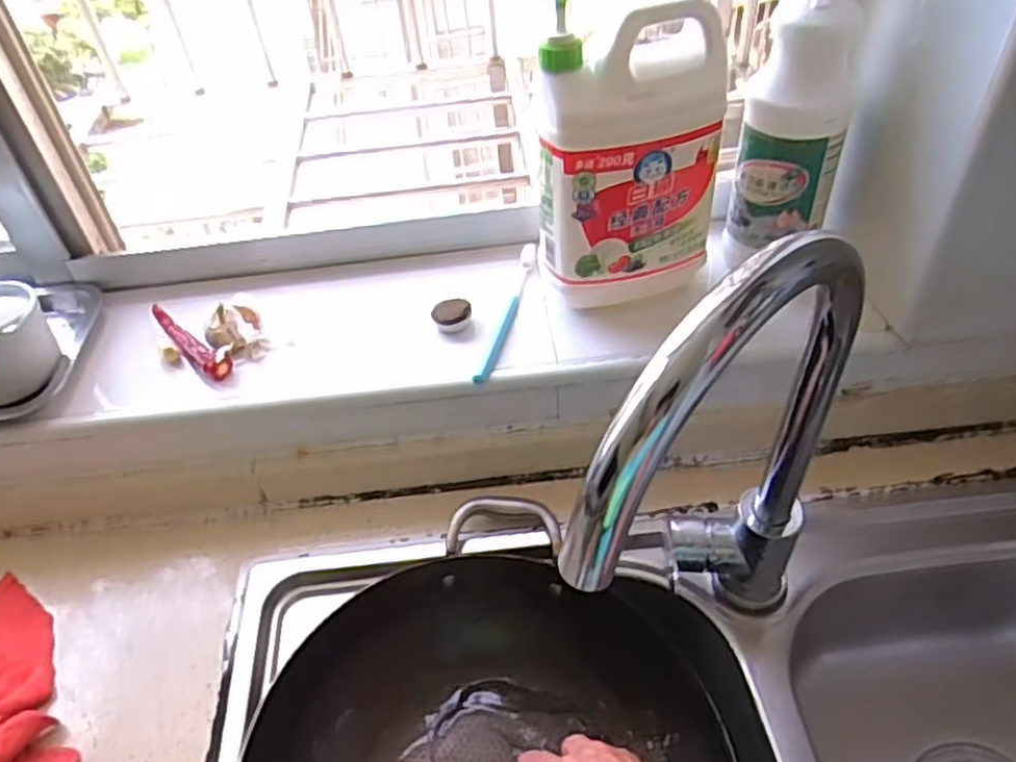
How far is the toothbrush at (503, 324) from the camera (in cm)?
66.4
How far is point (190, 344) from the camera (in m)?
0.659
